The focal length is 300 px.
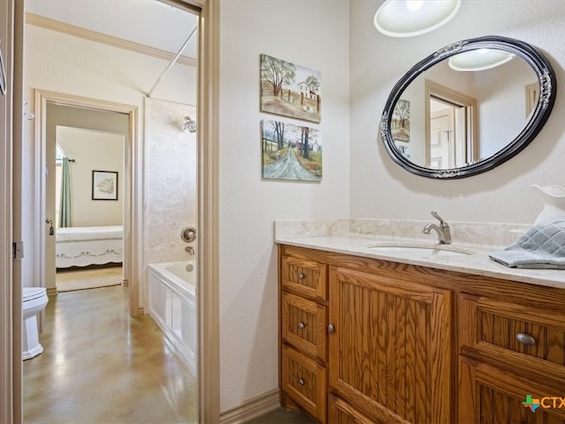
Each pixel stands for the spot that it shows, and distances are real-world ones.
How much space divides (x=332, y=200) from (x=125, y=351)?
6.46ft

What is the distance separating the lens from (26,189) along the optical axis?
9.01ft

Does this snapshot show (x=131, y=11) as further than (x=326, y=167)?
Yes

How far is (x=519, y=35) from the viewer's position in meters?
1.30

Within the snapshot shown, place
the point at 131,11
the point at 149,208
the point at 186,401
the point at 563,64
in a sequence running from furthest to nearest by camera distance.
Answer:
the point at 149,208
the point at 131,11
the point at 186,401
the point at 563,64

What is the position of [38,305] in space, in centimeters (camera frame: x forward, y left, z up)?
(229, 184, -70)

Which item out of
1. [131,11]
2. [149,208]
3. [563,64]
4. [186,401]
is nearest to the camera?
[563,64]

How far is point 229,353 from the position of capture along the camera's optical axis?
1.57 metres

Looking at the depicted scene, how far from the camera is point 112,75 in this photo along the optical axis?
3.05 metres

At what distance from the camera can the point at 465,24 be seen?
58.2 inches

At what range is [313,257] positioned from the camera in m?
1.48

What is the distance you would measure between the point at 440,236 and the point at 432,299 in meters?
0.62

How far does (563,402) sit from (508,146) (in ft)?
3.35

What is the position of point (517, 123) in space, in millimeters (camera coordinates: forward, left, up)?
(1296, -1049, 393)

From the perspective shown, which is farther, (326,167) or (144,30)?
(144,30)

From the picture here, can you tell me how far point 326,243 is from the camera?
1510mm

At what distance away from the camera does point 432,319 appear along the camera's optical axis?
99 centimetres

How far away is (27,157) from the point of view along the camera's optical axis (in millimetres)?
2734

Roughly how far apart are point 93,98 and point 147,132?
0.56 meters

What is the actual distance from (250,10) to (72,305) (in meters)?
3.55

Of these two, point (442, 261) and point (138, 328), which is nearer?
point (442, 261)

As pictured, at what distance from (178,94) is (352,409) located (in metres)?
3.26

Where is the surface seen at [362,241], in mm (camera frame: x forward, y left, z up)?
(1663, -455, -168)
